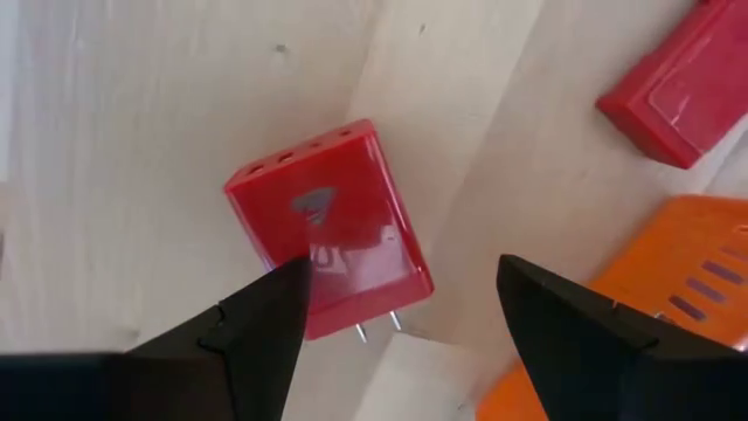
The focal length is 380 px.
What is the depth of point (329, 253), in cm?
10.7
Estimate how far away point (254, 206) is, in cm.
10.2
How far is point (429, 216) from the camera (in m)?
0.135
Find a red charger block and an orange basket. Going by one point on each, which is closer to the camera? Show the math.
Red charger block: pixel (312, 197), depth ≈ 10.3 cm
Orange basket: pixel (676, 275), depth ≈ 13.2 cm
Depths: 10.3 < 13.2
Answer: red charger block
